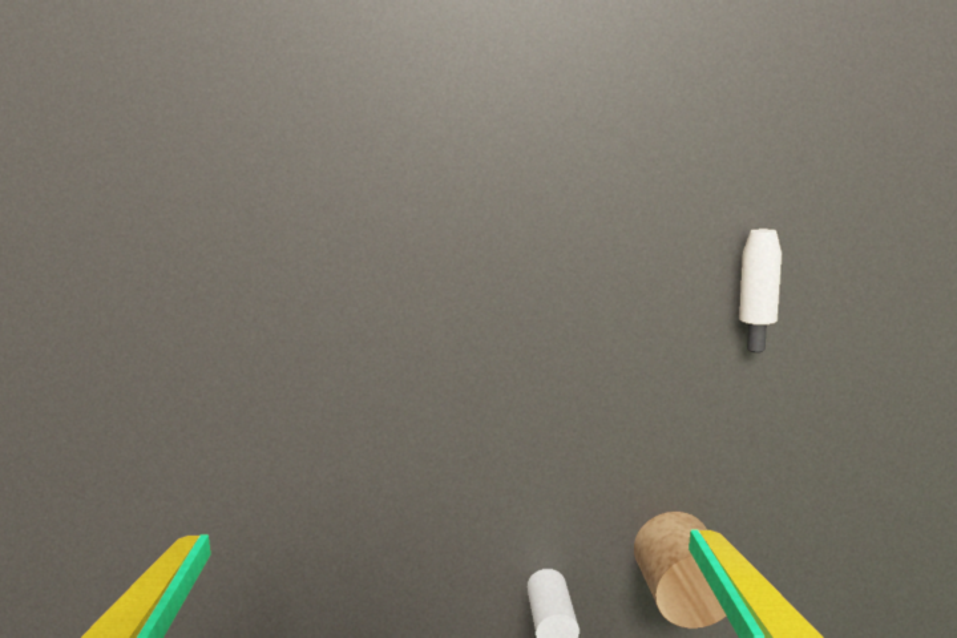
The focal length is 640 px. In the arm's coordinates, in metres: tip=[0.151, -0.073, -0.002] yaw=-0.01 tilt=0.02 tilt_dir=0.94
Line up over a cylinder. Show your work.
Cylinder: pixel (675, 570)
Where the gripper would land: (446, 376)
Error right in the picture ≈ 0.075 m
Error up in the picture ≈ -0.059 m
Picture right, in the arm's axes = (cos(yaw), sin(yaw)) = (cos(-0.01), sin(-0.01)) = (1.000, -0.010)
Picture up, in the arm's axes = (-sin(yaw), cos(yaw)) = (0.010, 1.000)
Move = error right * picture right + error up * picture up = 0.075 * (1.000, -0.010) + (-0.059) * (0.010, 1.000) = (0.074, -0.060) m
New position = tip + move = (0.151, -0.073) + (0.074, -0.060) = (0.225, -0.133) m
Length of the move = sqrt(0.074^2 + (-0.060)^2) = 0.095 m
Lined up to begin with (within 0.02 m)? 0.095 >= 0.02, so no
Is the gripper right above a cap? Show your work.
Cap: pixel (552, 605)
Where the gripper would land: (446, 376)
Error right in the picture ≈ 0.035 m
Error up in the picture ≈ -0.077 m
Picture right, in the arm's axes = (cos(yaw), sin(yaw)) = (cos(-0.01), sin(-0.01)) = (1.000, -0.010)
Picture up, in the arm's axes = (-sin(yaw), cos(yaw)) = (0.010, 1.000)
Move = error right * picture right + error up * picture up = 0.035 * (1.000, -0.010) + (-0.077) * (0.010, 1.000) = (0.034, -0.077) m
New position = tip + move = (0.151, -0.073) + (0.034, -0.077) = (0.185, -0.150) m
Length of the move = sqrt(0.034^2 + (-0.077)^2) = 0.084 m
Lined up (within 0.02 m)? 0.084 >= 0.02, so no
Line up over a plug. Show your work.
Plug: pixel (759, 286)
Where the gripper would land: (446, 376)
Error right in the picture ≈ 0.098 m
Error up in the picture ≈ 0.032 m
Picture right, in the arm's axes = (cos(yaw), sin(yaw)) = (cos(-0.01), sin(-0.01)) = (1.000, -0.010)
Picture up, in the arm's axes = (-sin(yaw), cos(yaw)) = (0.010, 1.000)
Move = error right * picture right + error up * picture up = 0.098 * (1.000, -0.010) + 0.032 * (0.010, 1.000) = (0.098, 0.031) m
New position = tip + move = (0.151, -0.073) + (0.098, 0.031) = (0.249, -0.042) m
Length of the move = sqrt(0.098^2 + 0.031^2) = 0.103 m
Lined up to begin with (within 0.02 m)? 0.103 >= 0.02, so no
